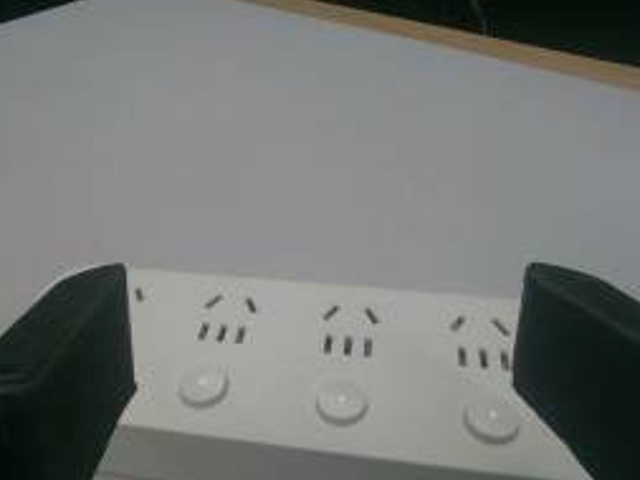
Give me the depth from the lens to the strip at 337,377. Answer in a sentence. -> From the viewpoint of this photo, the strip at 337,377 is 167 mm away.
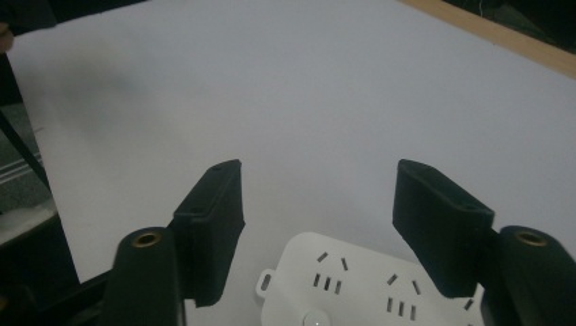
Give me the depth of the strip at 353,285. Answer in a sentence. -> From the viewpoint of this photo, the strip at 353,285 is 167 mm away.
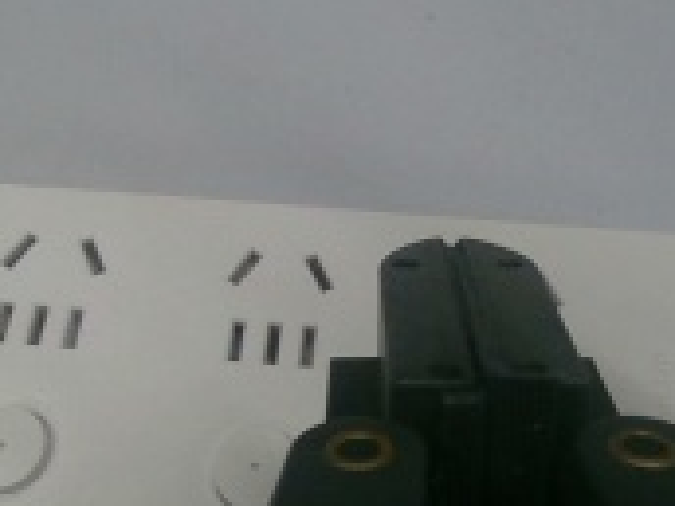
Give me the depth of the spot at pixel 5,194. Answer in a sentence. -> From the viewpoint of this photo, the spot at pixel 5,194 is 163 mm away.
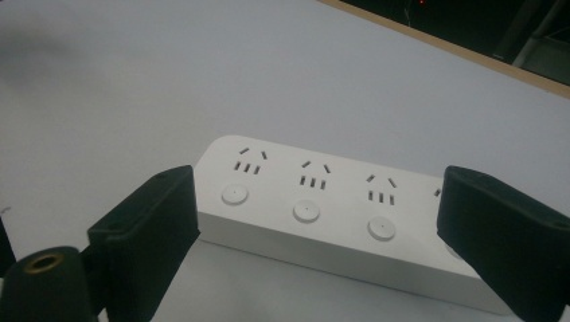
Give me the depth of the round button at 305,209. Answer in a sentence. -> From the viewpoint of this photo, the round button at 305,209 is 161 mm away.
